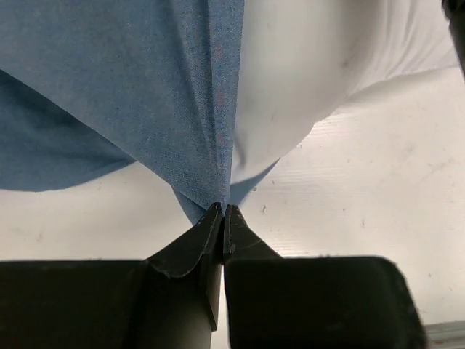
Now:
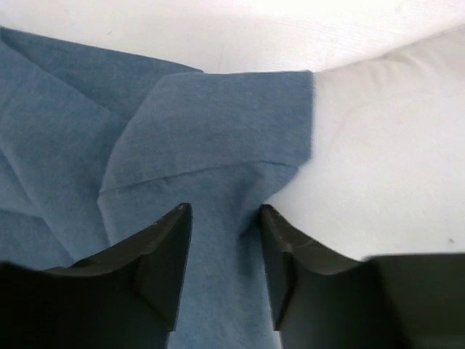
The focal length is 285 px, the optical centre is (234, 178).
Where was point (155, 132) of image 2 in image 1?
out of view
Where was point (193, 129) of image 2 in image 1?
out of view
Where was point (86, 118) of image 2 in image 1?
out of view
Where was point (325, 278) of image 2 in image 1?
on the gripper
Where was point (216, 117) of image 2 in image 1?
out of view
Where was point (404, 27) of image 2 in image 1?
out of view
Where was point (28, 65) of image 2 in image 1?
out of view
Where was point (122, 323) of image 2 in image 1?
on the gripper
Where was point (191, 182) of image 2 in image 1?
out of view
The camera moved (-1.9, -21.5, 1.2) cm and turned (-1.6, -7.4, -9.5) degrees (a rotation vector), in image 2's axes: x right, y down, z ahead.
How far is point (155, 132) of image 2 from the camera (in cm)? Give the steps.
Match in image 1: out of view, so can't triangulate
Depth ≈ 19.0 cm
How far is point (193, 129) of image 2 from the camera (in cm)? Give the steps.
Match in image 1: out of view, so can't triangulate
Depth ≈ 19.0 cm
